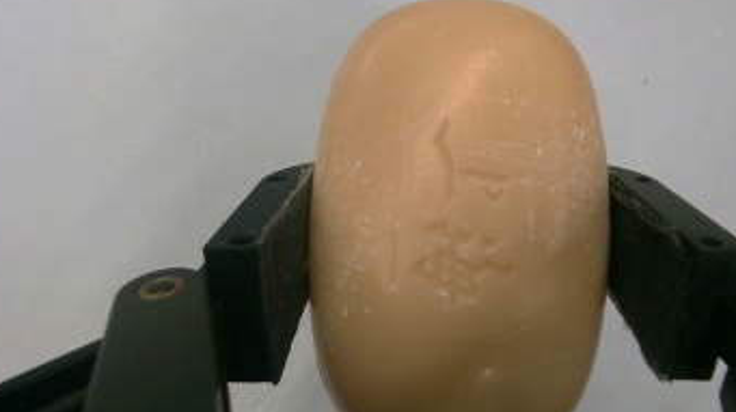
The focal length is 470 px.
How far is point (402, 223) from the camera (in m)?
0.078
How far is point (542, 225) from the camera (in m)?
0.080
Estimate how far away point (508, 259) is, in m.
0.078
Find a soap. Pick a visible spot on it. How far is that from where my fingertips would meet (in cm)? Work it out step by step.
Where the fingertips would meet: pixel (446, 189), depth ≈ 10.8 cm
Soap: pixel (460, 190), depth ≈ 7.7 cm
Ahead = object depth − fingertip depth = 7.7 − 10.8 = -3.1 cm
Right of the fingertips ≈ 0.1 cm
Down from the fingertips ≈ 0.2 cm
Distance = √(ahead² + right² + down²) = √((-3.1)² + 0.1² + 0.2²) = 3.1 cm
